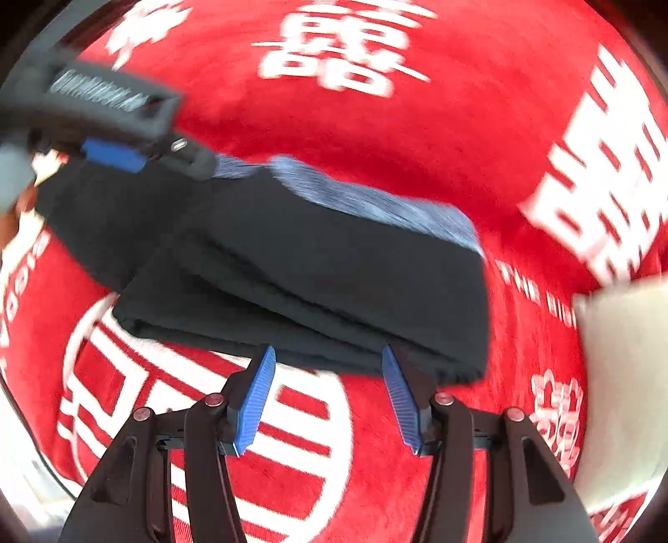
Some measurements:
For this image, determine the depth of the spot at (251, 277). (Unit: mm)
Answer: Looks like 159 mm.
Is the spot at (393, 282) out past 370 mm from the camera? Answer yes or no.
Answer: no
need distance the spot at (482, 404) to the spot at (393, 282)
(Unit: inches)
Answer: It comes to 5.9 in.
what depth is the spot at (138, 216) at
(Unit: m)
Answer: It's about 0.203 m away.
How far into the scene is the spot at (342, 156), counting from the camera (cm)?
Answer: The spot at (342, 156) sits about 28.9 cm away.
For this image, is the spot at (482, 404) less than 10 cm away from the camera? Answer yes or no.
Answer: no
